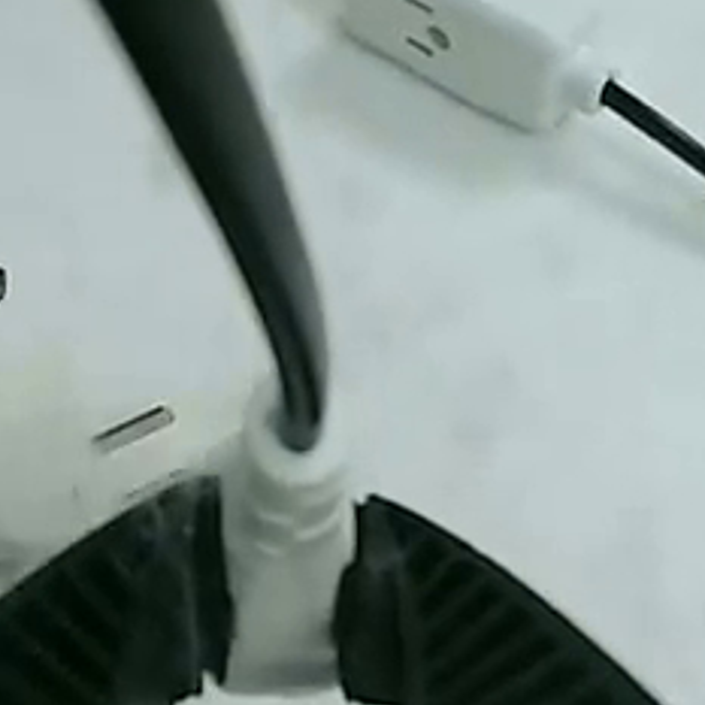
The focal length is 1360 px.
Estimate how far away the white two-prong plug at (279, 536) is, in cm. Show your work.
Real size: about 1.2 cm
Opposite edges: (223, 538), (356, 534)
Apparent size = sqrt((356 - 223)^2 + (538 - 534)^2) = 133 px
Depth = focal length * real size / apparent size = 1360 * 1.2 / 133 = 12.3 cm
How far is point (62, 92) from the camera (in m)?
0.276
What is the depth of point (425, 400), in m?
0.240
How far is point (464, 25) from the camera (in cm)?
24.4
